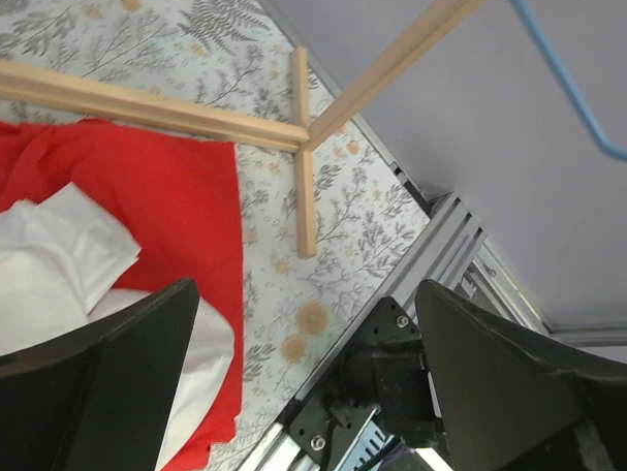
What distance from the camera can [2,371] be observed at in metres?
0.066

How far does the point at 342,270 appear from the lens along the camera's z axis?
485mm

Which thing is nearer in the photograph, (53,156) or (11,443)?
(11,443)

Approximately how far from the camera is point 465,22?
455 millimetres

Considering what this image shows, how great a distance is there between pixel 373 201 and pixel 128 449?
46.7 centimetres

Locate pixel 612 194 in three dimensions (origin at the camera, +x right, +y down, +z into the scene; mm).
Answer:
(358, -49, 474)

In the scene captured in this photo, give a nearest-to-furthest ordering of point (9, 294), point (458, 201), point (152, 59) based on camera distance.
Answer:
point (9, 294), point (152, 59), point (458, 201)

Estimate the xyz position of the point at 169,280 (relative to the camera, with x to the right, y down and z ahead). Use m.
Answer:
(-0.133, 0.042, 0.373)

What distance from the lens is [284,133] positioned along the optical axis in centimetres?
44.3

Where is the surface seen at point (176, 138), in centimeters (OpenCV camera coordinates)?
(-13.8, -9.7, 40.2)

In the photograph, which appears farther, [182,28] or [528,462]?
[182,28]

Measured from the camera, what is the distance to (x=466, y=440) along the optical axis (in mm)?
103

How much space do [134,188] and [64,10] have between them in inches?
8.09

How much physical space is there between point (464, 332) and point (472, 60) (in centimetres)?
46.5

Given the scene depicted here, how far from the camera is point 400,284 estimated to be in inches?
20.55

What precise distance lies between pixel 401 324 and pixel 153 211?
31.2cm

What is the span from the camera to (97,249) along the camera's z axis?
31.9 cm

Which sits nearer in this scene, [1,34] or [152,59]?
[1,34]

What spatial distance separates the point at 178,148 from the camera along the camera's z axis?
1.314 ft

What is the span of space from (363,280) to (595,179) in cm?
30.4

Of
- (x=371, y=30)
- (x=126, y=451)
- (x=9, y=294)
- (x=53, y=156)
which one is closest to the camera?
(x=126, y=451)

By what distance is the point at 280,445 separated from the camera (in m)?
0.398

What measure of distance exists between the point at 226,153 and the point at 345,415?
30.5 cm
